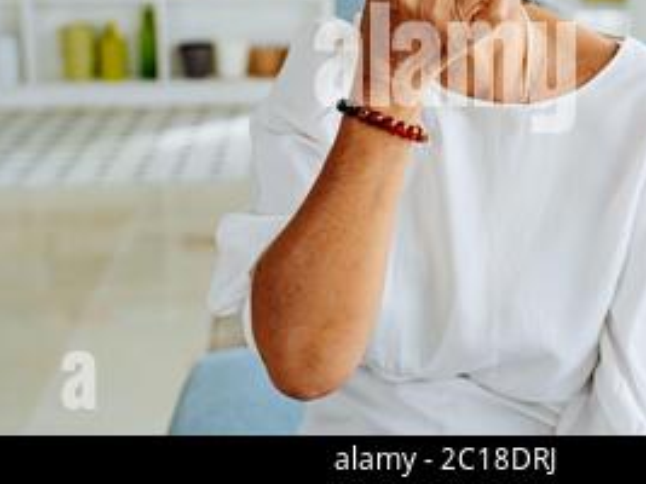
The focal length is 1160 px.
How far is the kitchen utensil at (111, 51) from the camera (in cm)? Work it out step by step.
Opposite edges: (110, 21), (114, 81)
Real size ≈ 22.7 cm
Size in the image = √((114 − 110)² + (81 − 21)²) = 60 px
Distance from the camera = focal length × real size / size in the image = 1160 × 22.7 / 60 = 438.9 cm
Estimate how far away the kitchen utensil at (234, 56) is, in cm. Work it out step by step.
Opposite edges: (232, 38), (232, 78)
Real size ≈ 15.3 cm
Size in the image = 78 − 38 = 40 px
Distance from the camera = focal length × real size / size in the image = 1160 × 15.3 / 40 = 443.7 cm
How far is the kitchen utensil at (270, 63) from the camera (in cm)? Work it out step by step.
Opposite edges: (247, 59), (285, 59)
Real size ≈ 14.7 cm
Size in the image = 285 − 247 = 38 px
Distance from the camera = focal length × real size / size in the image = 1160 × 14.7 / 38 = 448.7 cm
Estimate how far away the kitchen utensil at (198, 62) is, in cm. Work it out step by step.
Opposite edges: (178, 59), (215, 59)
Real size ≈ 14.3 cm
Size in the image = 215 − 178 = 37 px
Distance from the camera = focal length × real size / size in the image = 1160 × 14.3 / 37 = 448.3 cm
